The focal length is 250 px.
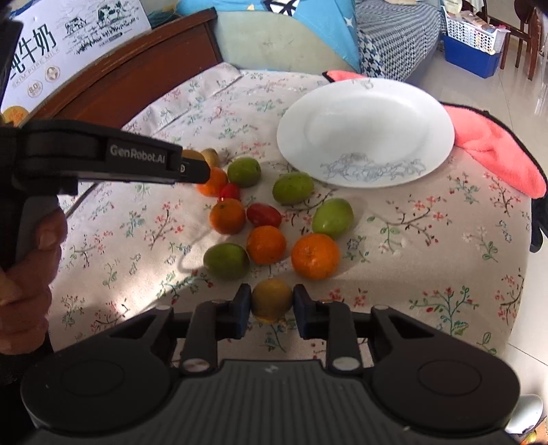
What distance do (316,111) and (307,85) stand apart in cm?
13.1

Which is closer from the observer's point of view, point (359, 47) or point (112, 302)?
point (112, 302)

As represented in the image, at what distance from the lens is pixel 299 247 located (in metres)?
0.17

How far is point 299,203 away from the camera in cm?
22.7

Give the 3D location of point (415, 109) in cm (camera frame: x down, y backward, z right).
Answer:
(-14.5, -24.5, 17.6)

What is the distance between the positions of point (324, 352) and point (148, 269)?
0.17 metres

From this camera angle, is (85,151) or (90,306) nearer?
(85,151)

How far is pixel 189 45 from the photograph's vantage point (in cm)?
41.2

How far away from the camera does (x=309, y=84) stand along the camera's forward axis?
38.8 centimetres

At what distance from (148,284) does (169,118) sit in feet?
1.09

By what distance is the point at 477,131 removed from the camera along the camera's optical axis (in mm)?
196

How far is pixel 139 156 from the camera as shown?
3.95 inches

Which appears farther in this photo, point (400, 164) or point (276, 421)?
point (400, 164)

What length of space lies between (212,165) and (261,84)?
10.15 inches

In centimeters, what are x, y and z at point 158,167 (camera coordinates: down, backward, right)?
(-3.0, -11.3, -5.4)

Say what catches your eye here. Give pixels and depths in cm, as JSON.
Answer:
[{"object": "floral-clothed counter", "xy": [428, 246], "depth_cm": 17.5}, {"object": "yellow fruit", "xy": [271, 299], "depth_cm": 12.8}, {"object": "white plate", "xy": [370, 113], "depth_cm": 27.1}]

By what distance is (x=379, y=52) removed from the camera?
39.6 centimetres

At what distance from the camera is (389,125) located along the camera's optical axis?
25.2 cm
